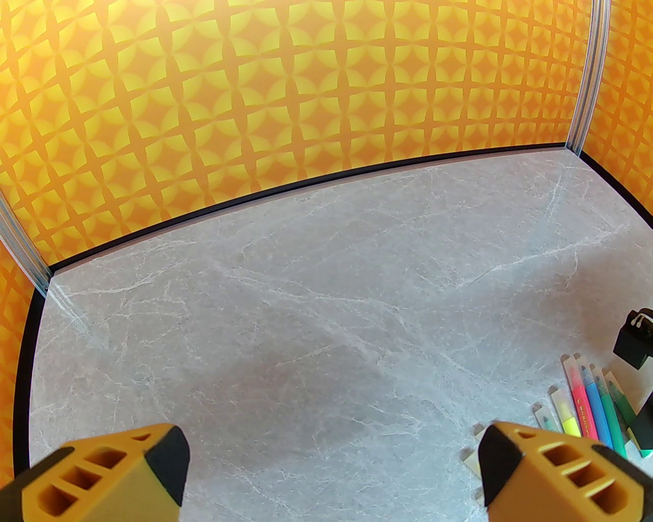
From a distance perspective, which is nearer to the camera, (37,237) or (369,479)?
(369,479)

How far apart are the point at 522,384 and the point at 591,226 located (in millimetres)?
340

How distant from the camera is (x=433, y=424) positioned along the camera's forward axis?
27.7 centimetres

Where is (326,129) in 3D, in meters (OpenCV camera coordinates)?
(0.002, -0.220, 0.487)

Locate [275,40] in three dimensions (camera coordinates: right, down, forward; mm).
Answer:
(-65, -308, 364)

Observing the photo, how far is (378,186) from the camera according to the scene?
0.51 metres

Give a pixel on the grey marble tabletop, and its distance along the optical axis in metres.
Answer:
(306, 315), 0.365 metres

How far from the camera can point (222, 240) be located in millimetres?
453

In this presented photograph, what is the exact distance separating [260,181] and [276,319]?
0.832 ft

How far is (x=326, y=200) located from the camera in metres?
0.49

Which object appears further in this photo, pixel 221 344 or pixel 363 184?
pixel 363 184

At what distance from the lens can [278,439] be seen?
0.28 metres

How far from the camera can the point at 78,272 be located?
1.444 ft

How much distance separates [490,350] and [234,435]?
0.27 m

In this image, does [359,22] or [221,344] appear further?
[359,22]

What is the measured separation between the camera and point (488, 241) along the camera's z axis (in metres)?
0.42

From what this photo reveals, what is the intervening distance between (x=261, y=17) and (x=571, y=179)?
0.61 meters

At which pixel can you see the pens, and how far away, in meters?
(583, 403), 0.251 meters

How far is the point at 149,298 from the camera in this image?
39.5cm
